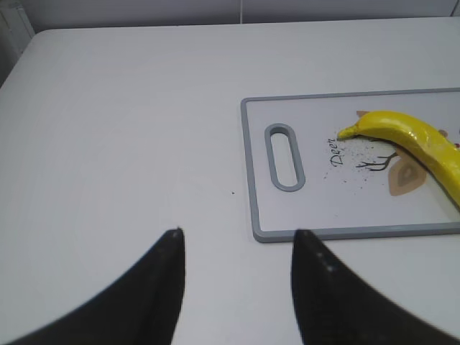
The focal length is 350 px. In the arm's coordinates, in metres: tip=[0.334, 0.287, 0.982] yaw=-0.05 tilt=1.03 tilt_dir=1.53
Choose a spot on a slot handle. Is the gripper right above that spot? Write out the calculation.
Slot handle: pixel (285, 159)
Going straight down, the gripper lands: below the image
Error right in the image: about 0.063 m
Error up in the image: about 0.236 m
Image right, in the arm's axes = (cos(yaw), sin(yaw)) = (cos(-0.05), sin(-0.05)) = (0.999, -0.050)
Image up, in the arm's axes = (-sin(yaw), cos(yaw)) = (0.050, 0.999)
Move = error right * image right + error up * image up = 0.063 * (0.999, -0.050) + 0.236 * (0.050, 0.999) = (0.075, 0.233) m
New position = tip + move = (0.334, 0.287) + (0.075, 0.233) = (0.409, 0.520) m
Distance to move = sqrt(0.075^2 + 0.233^2) = 0.245 m
Lined up (within 0.02 m)? 0.245 >= 0.02, so no
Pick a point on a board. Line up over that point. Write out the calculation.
Board: pixel (251, 173)
Going straight down, the gripper lands: below the image
Error right in the image: about 0.018 m
Error up in the image: about 0.213 m
Image right, in the arm's axes = (cos(yaw), sin(yaw)) = (cos(-0.05), sin(-0.05)) = (0.999, -0.050)
Image up, in the arm's axes = (-sin(yaw), cos(yaw)) = (0.050, 0.999)
Move = error right * image right + error up * image up = 0.018 * (0.999, -0.050) + 0.213 * (0.050, 0.999) = (0.029, 0.212) m
New position = tip + move = (0.334, 0.287) + (0.029, 0.212) = (0.363, 0.499) m
Distance to move = sqrt(0.029^2 + 0.212^2) = 0.214 m
Lined up before moving (within 0.02 m)? 0.214 >= 0.02, so no
